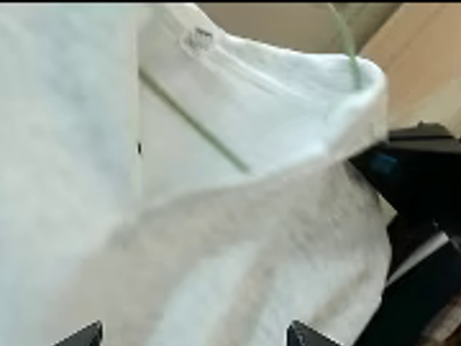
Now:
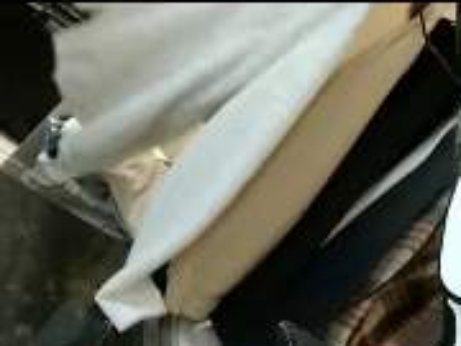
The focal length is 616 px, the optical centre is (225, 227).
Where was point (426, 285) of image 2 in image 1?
out of view
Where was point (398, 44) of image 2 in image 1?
out of view
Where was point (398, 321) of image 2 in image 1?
out of view
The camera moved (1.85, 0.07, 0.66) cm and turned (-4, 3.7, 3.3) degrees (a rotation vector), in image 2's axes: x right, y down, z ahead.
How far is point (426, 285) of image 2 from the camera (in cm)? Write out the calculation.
In image 1: out of view, so can't triangulate
Depth ≈ 84.0 cm
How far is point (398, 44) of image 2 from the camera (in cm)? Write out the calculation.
In image 1: out of view, so can't triangulate
Depth ≈ 68.3 cm
